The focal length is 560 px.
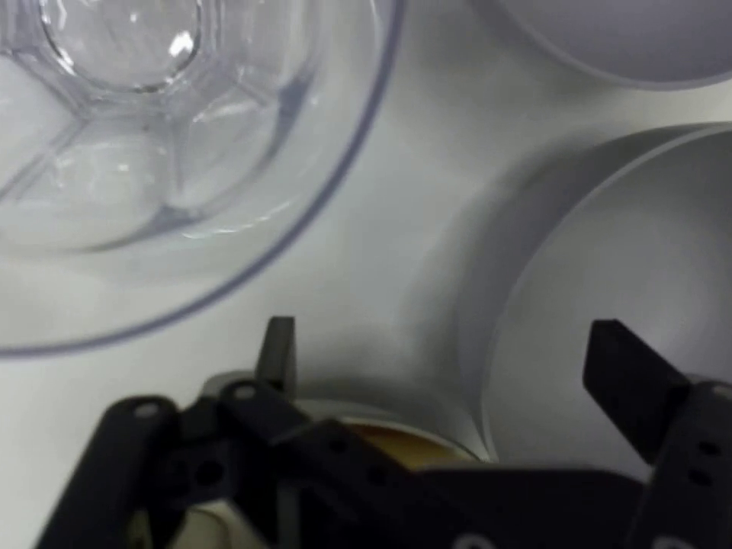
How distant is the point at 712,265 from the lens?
0.277 m

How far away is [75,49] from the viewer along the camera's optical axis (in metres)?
0.185

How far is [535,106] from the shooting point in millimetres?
242

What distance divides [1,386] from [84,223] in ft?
0.259

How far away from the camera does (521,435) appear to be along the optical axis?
269mm

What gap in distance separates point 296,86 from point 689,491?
18.1cm

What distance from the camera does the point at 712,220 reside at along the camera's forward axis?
0.864 feet

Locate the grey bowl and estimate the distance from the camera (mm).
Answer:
[673,289], 290 mm

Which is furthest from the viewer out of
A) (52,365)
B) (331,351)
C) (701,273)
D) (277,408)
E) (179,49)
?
(701,273)

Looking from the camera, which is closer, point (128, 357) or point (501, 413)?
point (128, 357)

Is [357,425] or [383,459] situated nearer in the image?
[383,459]

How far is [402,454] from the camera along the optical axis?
22.8cm

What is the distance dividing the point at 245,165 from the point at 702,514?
7.25 inches

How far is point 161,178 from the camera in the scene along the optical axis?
210 mm

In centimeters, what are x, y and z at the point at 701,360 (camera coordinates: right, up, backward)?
(16.6, -4.3, -28.6)

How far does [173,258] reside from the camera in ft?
0.732

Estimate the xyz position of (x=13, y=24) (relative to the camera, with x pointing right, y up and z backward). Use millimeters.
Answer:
(-115, 82, -178)

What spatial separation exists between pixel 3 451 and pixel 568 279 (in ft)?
0.881
